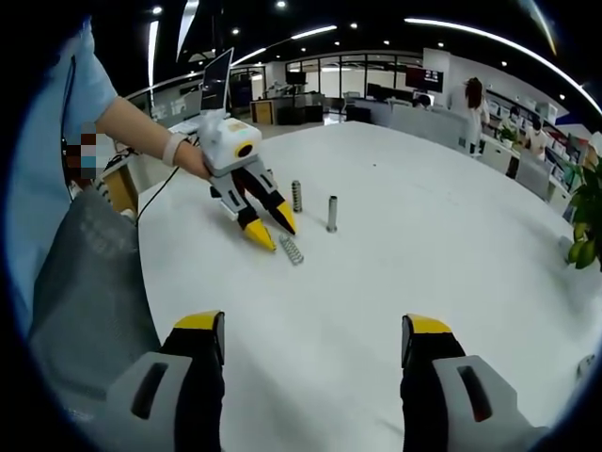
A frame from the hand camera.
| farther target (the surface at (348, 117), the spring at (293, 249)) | the surface at (348, 117) |
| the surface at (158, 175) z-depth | 85.0in |
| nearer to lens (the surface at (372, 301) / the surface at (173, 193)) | the surface at (372, 301) |
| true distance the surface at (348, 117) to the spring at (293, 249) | 190.6in |
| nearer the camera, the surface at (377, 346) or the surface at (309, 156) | the surface at (377, 346) |
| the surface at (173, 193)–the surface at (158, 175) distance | 100.4in |
